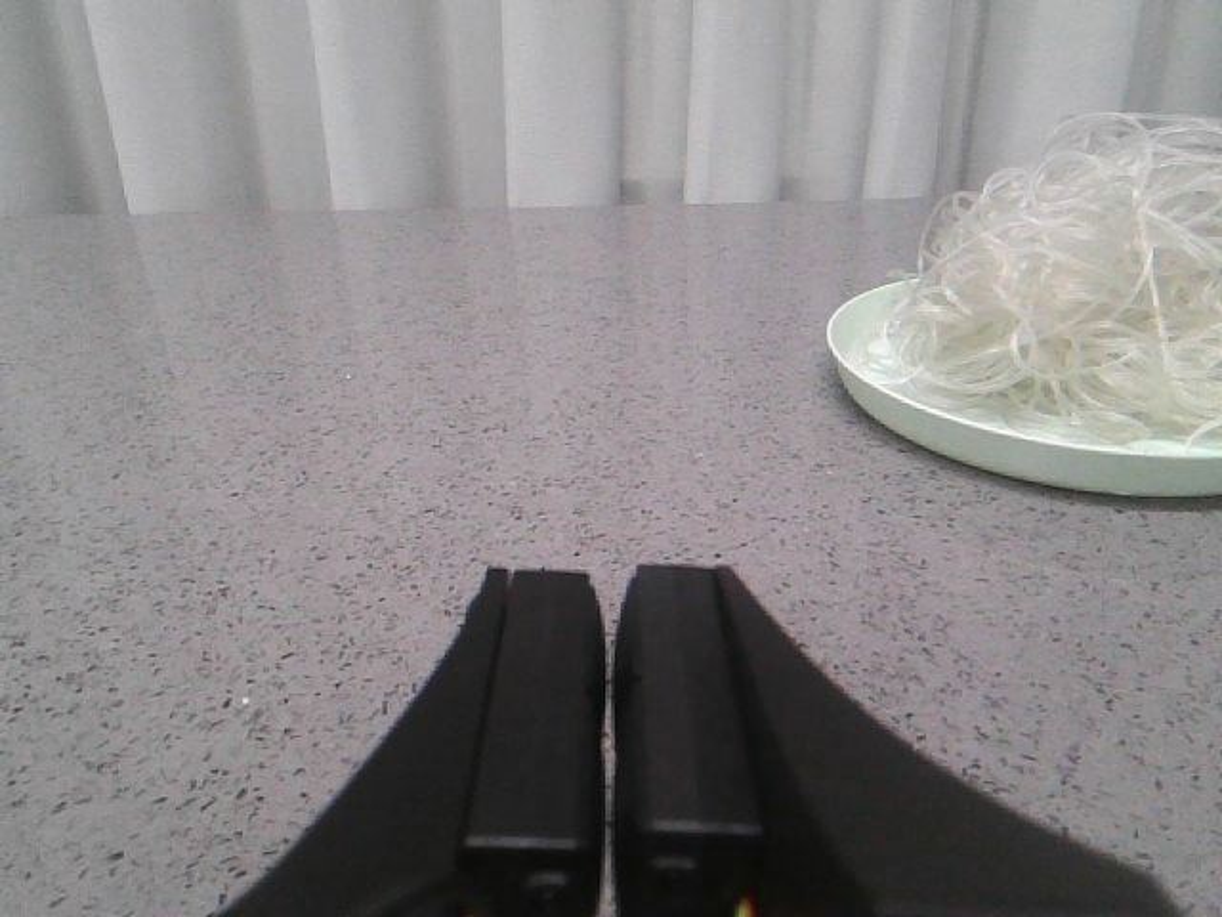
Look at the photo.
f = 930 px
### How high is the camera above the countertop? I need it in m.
Approx. 0.153 m.

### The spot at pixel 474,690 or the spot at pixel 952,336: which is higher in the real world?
The spot at pixel 474,690.

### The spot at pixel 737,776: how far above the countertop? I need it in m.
Approx. 0.090 m.

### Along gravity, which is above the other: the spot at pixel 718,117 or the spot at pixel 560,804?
The spot at pixel 560,804.

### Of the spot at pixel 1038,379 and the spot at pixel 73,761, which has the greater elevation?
The spot at pixel 1038,379.

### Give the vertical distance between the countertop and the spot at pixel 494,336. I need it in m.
Approx. 0.000 m.

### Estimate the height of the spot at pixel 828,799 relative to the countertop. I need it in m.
Approx. 0.098 m.

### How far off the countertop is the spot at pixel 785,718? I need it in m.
Approx. 0.095 m.

